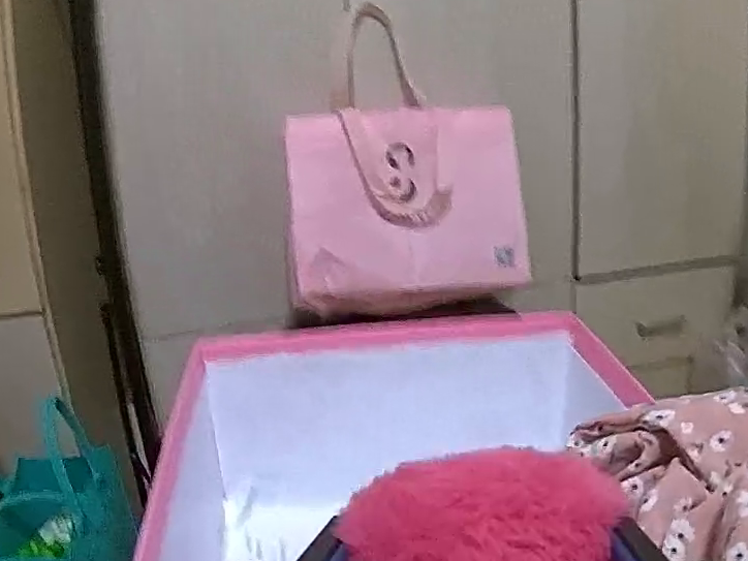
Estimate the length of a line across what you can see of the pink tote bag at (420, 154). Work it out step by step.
True span ≈ 31.2 cm
Opposite edges: (288, 167), (515, 145)
Span in the image = sqrt((515 - 288)^2 + (167 - 145)^2) = 228 px
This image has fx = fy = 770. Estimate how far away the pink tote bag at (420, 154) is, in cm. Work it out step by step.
Distance = focal length * true span / span in the image = 770 * 31.2 / 228 = 105.4 cm
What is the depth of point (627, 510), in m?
0.140
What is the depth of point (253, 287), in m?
1.109
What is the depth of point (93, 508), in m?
0.951
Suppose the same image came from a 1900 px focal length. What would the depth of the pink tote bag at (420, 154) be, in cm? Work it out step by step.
Distance = focal length * true span / span in the image = 1900 * 31.2 / 228 = 260.0 cm
